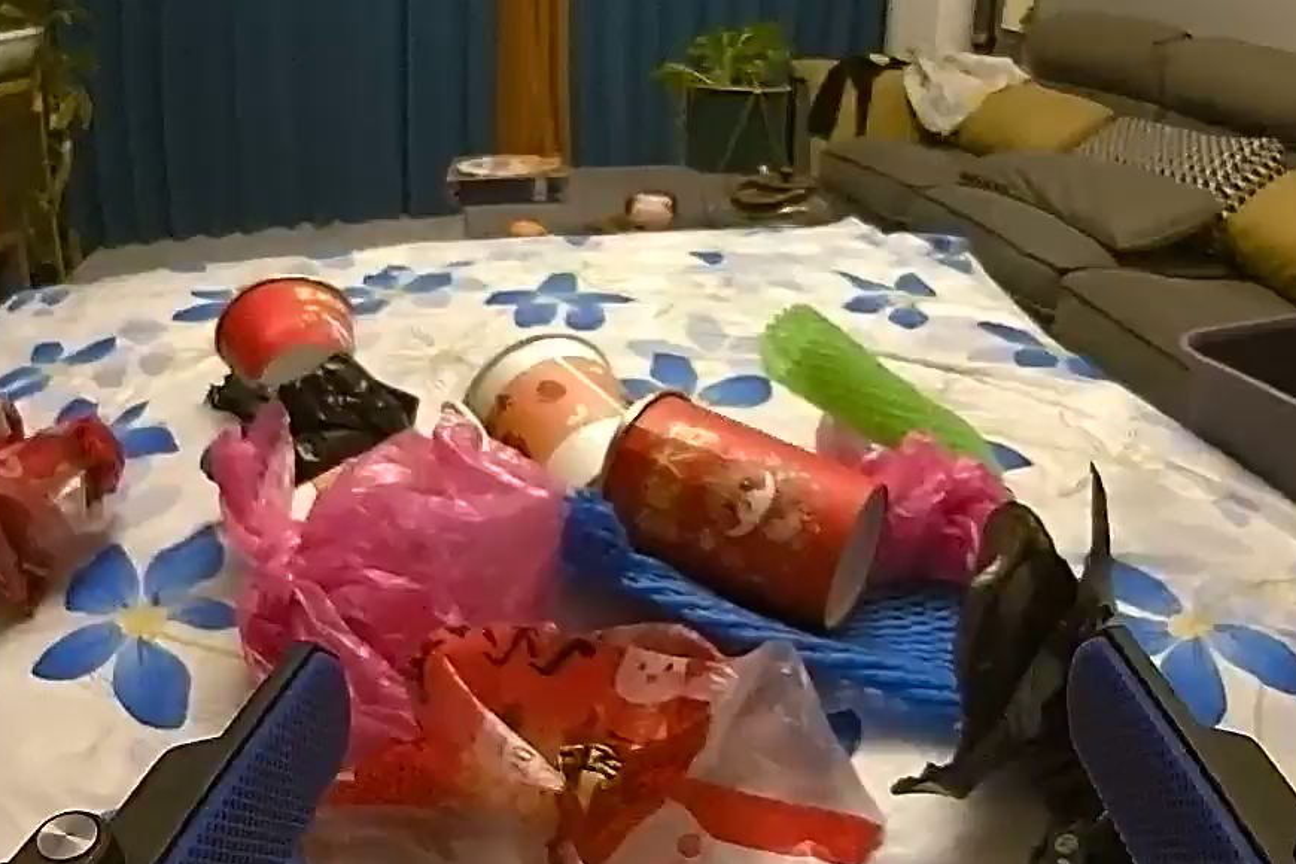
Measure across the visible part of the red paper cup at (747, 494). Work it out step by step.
Real size ≈ 5.4 cm
Endpoints: (709, 584), (772, 436)
Size in the image = √((772 - 709)² + (584 - 436)²) = 161 px
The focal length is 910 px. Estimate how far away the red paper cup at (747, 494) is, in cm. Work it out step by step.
Distance from the camera = focal length × real size / size in the image = 910 × 5.4 / 161 = 30.5 cm
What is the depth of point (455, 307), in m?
0.578
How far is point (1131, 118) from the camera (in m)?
2.290
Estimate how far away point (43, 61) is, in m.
1.710
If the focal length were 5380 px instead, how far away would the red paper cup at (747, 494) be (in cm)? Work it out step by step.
Distance from the camera = focal length × real size / size in the image = 5380 × 5.4 / 161 = 180.4 cm
